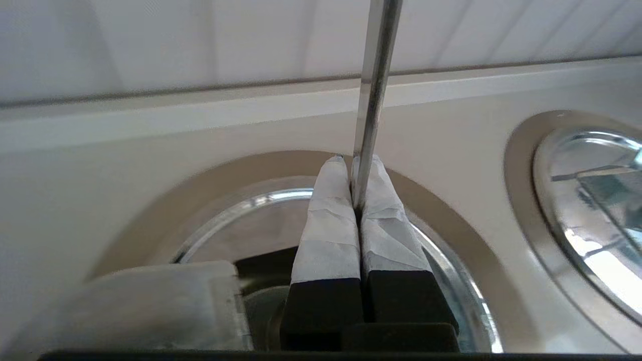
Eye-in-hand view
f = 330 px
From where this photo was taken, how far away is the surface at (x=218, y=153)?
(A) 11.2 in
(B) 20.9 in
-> A
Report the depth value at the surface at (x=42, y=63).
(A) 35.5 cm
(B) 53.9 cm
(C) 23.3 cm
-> C
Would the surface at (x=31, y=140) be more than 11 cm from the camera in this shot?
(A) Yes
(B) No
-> A
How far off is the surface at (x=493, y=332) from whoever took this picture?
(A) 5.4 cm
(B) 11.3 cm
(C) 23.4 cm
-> C
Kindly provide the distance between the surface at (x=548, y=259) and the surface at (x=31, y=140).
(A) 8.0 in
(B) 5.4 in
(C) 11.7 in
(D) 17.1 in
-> D
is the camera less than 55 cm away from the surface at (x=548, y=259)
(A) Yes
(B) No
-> A
